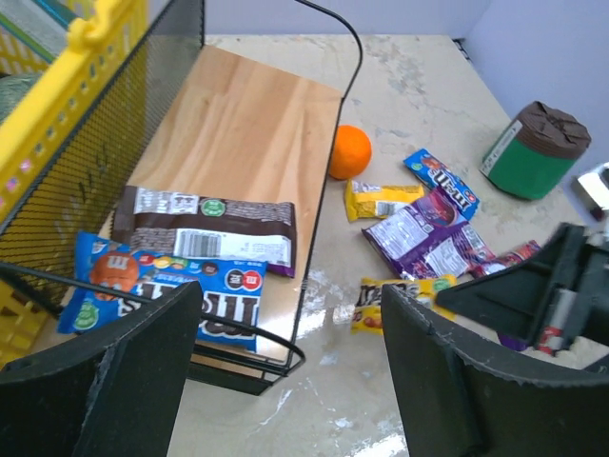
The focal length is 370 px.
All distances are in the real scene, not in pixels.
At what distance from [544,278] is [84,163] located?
338 millimetres

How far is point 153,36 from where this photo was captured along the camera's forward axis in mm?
259

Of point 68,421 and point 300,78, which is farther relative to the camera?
point 300,78

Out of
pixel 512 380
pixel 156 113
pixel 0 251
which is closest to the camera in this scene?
pixel 512 380

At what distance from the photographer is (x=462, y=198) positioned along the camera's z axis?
584 millimetres

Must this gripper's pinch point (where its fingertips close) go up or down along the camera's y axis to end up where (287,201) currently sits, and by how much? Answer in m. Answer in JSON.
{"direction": "up", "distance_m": 0.050}

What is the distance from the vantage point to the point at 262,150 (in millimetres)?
331

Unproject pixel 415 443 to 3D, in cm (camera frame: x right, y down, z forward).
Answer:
(3.0, 6.1, 10.6)

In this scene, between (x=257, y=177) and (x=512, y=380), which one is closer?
(x=512, y=380)

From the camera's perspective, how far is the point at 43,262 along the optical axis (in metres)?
0.205

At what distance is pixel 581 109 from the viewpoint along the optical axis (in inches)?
26.89

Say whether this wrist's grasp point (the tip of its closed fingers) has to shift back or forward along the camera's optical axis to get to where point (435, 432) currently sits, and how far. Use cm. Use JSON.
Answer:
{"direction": "back", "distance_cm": 5.8}

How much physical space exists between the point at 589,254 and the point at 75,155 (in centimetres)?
34.8

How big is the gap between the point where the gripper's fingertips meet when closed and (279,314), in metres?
0.124

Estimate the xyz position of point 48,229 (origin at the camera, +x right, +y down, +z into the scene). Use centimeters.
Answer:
(-14.5, -0.1, 20.2)

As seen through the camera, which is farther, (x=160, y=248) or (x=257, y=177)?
(x=257, y=177)

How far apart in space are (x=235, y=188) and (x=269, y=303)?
0.100 m

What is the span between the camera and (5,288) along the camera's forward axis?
0.871 feet

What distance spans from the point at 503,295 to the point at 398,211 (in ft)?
0.793

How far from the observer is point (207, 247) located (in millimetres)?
260

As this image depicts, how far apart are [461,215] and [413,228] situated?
7.9 cm

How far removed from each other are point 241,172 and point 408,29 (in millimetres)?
673

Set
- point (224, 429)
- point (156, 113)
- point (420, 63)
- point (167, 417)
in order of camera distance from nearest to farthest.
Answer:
point (167, 417), point (156, 113), point (224, 429), point (420, 63)

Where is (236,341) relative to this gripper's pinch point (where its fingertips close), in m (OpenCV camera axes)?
(-0.038, 0.044, 0.084)

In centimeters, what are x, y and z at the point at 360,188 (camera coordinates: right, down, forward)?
(7.1, -6.1, 53.1)

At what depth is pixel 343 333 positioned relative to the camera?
0.449 metres

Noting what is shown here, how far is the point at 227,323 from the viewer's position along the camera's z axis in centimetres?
22.0
